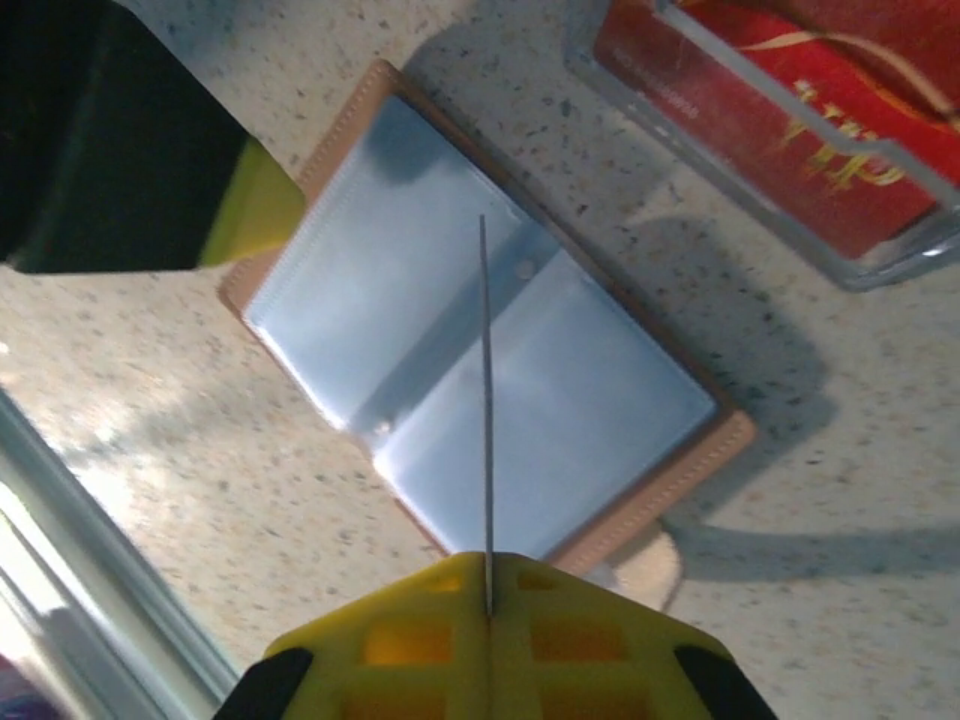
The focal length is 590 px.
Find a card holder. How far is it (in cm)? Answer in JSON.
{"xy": [611, 426], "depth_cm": 16.8}
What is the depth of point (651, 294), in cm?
16.8
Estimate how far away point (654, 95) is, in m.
0.150
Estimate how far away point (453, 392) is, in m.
0.183
